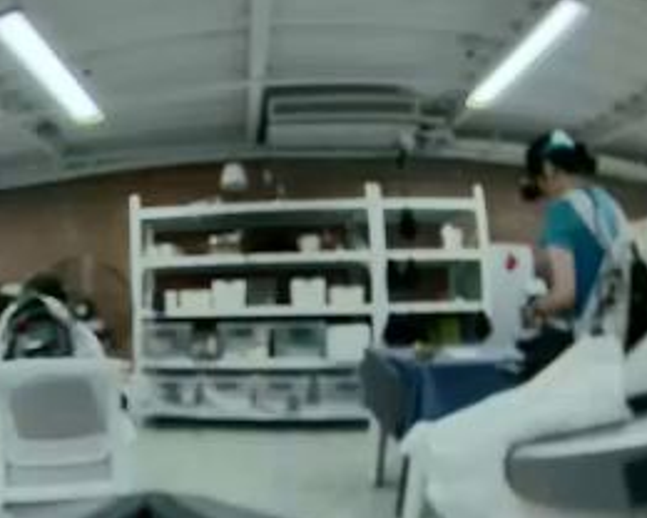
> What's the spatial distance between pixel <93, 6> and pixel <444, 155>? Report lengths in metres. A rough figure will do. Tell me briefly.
Best guess: 3.6 m.
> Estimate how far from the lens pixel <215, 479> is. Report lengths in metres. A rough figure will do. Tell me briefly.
I'd estimate 1.9 m.
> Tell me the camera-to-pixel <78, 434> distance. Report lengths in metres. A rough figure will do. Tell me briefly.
The camera is 0.9 m from pixel <78, 434>.
